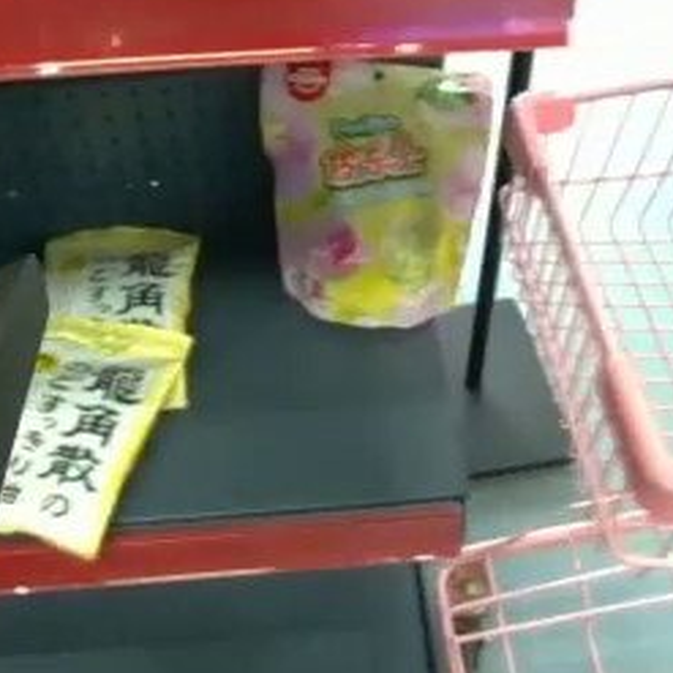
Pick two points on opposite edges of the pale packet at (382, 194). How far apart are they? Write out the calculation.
Actual size ≈ 15.8 cm
Endpoints: (273, 194), (480, 194)
Size in the image = 480 - 273 = 207 px
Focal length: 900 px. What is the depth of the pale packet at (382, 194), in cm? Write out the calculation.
Depth = focal length × actual size / size in the image = 900 × 15.8 / 207 = 68.7 cm
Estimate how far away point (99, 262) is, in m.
0.76
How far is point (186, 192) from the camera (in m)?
0.77
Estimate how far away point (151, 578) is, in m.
0.63
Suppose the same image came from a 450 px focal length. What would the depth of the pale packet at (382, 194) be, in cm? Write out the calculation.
Depth = focal length × actual size / size in the image = 450 × 15.8 / 207 = 34.3 cm
